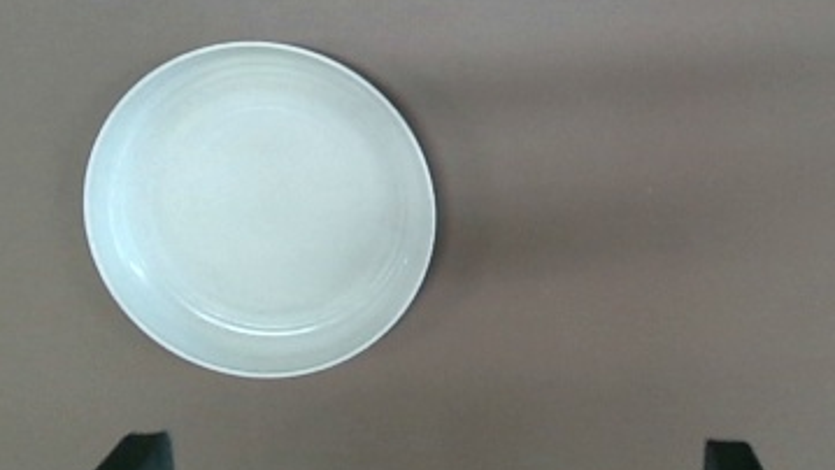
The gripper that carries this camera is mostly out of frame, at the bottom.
What lateral offset separates the beige plate at pixel (x=261, y=210) from the gripper's fingertips? Use cm. Tell me briefly. Close to 13.0 cm left.
camera to the beige plate at pixel (x=261, y=210) distance pls
Use cm. Tell me briefly. 53.1 cm from the camera.
